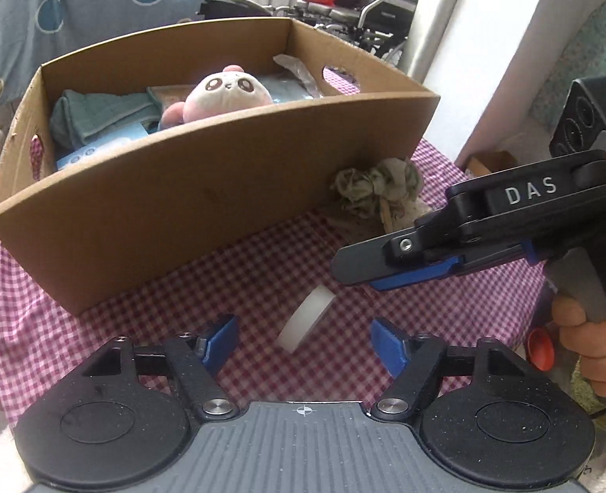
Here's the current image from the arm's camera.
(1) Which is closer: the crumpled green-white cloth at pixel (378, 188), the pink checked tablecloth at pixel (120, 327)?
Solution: The pink checked tablecloth
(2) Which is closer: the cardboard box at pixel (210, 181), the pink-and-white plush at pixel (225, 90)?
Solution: The cardboard box
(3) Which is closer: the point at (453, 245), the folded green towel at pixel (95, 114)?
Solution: The point at (453, 245)
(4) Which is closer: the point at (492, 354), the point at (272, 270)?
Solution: The point at (492, 354)
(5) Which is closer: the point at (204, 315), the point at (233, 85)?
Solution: The point at (204, 315)
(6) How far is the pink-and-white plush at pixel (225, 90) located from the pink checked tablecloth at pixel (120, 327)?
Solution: Approximately 231 mm
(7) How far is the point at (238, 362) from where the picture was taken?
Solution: Approximately 186 mm
